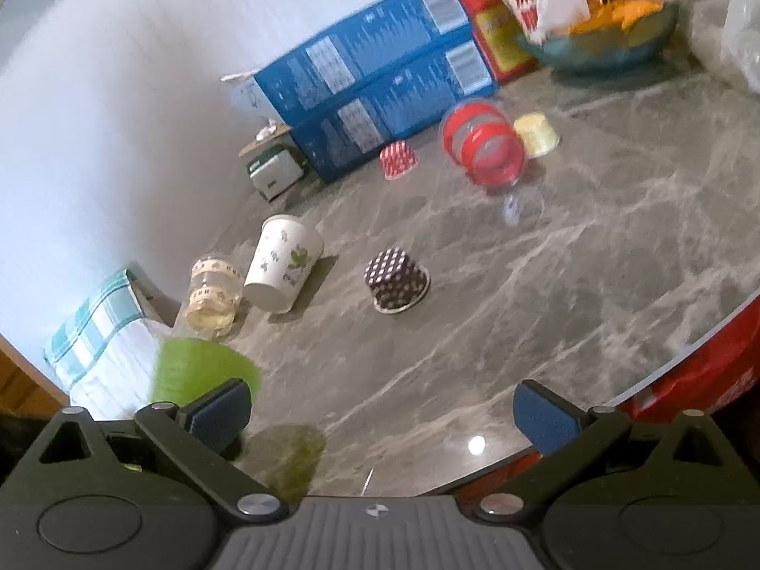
What width must the gripper clear to close on the cup at (290, 246)?
=> 2.2 inches
What's the range from the camera to the cup at (290, 246)?
=> 15.3 inches
How long do you think the cup at (290, 246) is?
=> 3.7 inches
